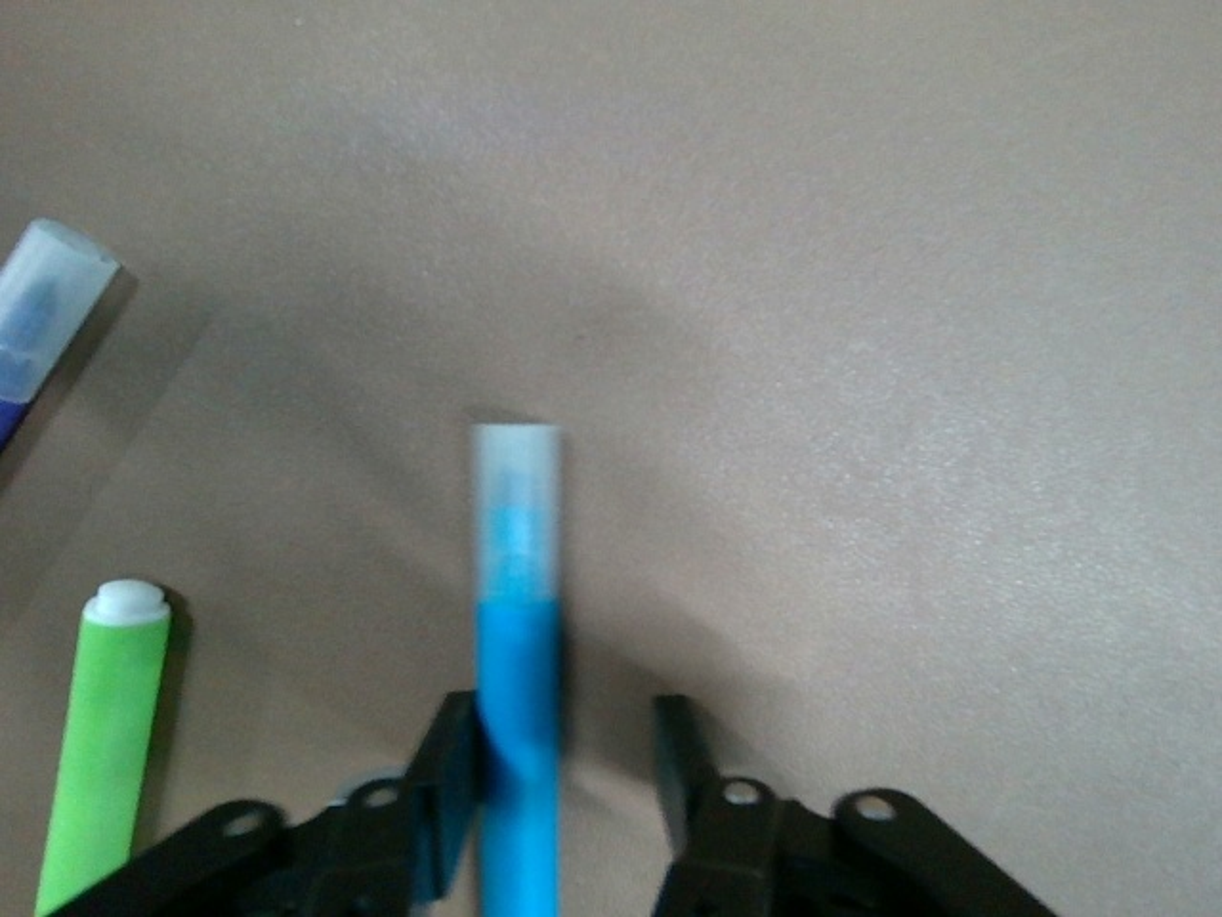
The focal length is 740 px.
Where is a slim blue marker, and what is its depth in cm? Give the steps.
Pixel: (516, 453)
Edge pixels: (478, 670), (558, 670)
Size in pixels = 558 - 478 = 80 px
True size ≈ 1.6 cm
Depth = focal length · true size / size in pixels = 740 · 1.6 / 80 = 14.8 cm
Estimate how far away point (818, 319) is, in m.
0.146
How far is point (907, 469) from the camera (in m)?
0.147
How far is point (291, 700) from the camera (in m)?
0.157
